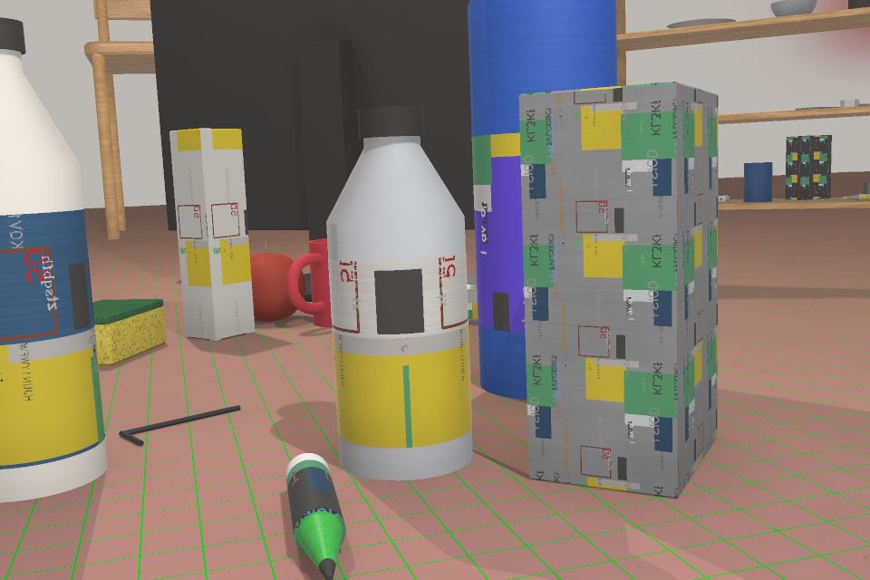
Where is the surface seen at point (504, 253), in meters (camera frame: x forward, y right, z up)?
(0.519, 0.040, 0.021)

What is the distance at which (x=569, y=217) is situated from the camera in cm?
36.6

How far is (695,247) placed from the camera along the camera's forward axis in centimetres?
38.0

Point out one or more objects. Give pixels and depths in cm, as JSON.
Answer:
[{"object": "box", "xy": [620, 284], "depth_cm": 36.0}, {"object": "marker", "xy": [315, 511], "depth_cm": 31.8}]

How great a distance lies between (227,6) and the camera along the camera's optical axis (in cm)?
106.1

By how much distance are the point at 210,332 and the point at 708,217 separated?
0.474 metres

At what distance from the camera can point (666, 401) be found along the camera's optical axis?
358 millimetres

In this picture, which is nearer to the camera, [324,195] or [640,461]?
[640,461]

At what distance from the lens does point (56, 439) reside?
39.5 centimetres

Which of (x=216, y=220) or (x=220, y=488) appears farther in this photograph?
(x=216, y=220)

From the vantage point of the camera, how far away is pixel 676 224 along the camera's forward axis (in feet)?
1.137

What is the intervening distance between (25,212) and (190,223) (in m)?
0.371

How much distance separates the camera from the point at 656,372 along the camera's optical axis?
0.359m

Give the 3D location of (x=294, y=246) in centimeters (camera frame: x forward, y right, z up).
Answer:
(171.6, -27.1, 8.5)

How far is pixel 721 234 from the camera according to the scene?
1594 millimetres

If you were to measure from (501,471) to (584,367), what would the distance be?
0.220 ft

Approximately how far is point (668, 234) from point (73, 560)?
0.255m

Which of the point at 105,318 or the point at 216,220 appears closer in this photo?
the point at 105,318
